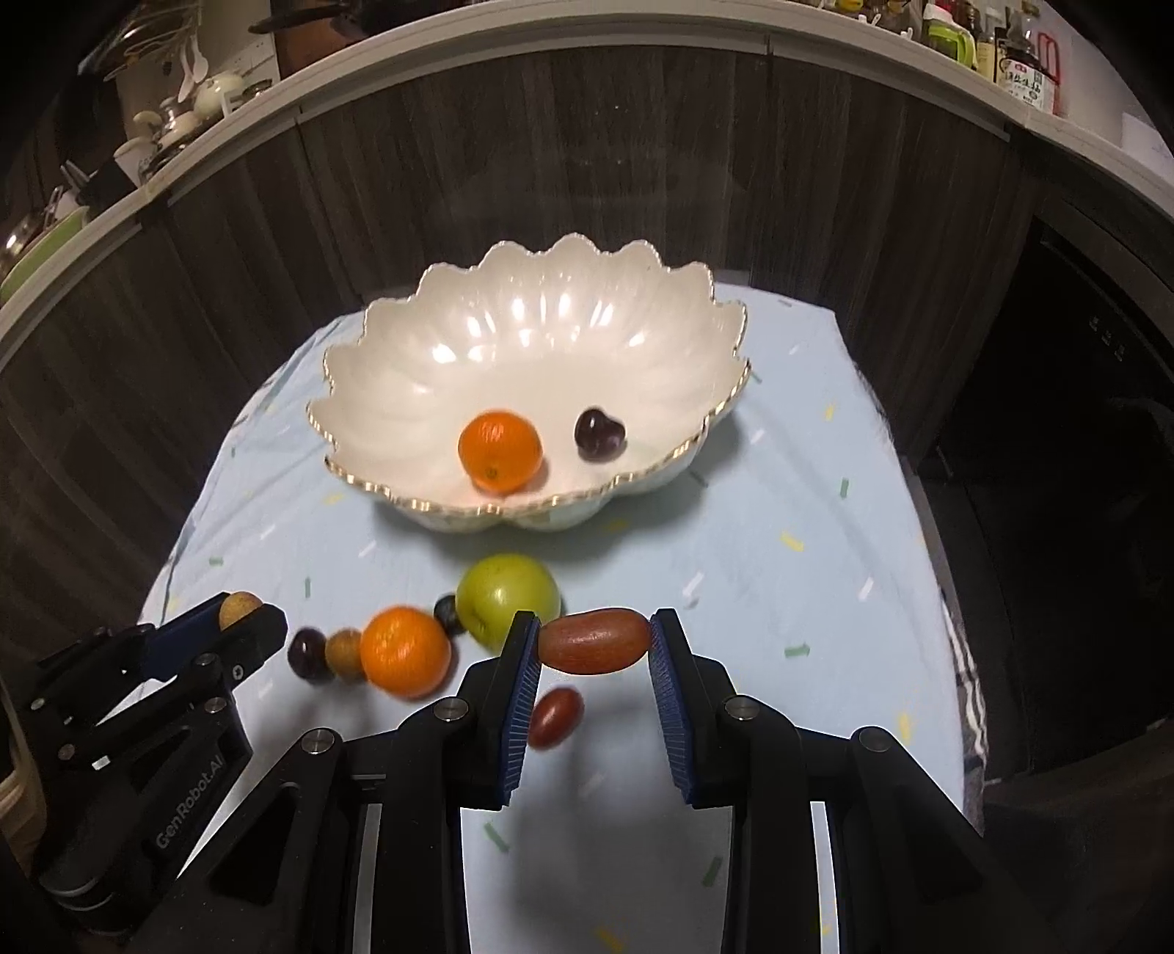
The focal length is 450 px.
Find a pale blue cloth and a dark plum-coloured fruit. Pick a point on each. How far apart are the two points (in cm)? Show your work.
Pale blue cloth: pixel (807, 557), depth ≈ 22.7 cm
Dark plum-coloured fruit: pixel (599, 434), depth ≈ 26.1 cm
Offset across the image ≈ 13.3 cm
Depth offset = 26.1 − 22.7 = 3.4 cm
Distance = √(offset across the image² + depth offset²) = √(13.3² + 3.4²) = 13.7 cm
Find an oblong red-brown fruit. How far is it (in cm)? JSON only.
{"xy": [594, 641], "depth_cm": 11.3}
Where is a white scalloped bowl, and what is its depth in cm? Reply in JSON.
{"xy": [513, 323], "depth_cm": 35.8}
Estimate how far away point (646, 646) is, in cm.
11.5
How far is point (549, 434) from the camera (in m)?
0.295
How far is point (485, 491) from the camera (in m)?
0.263
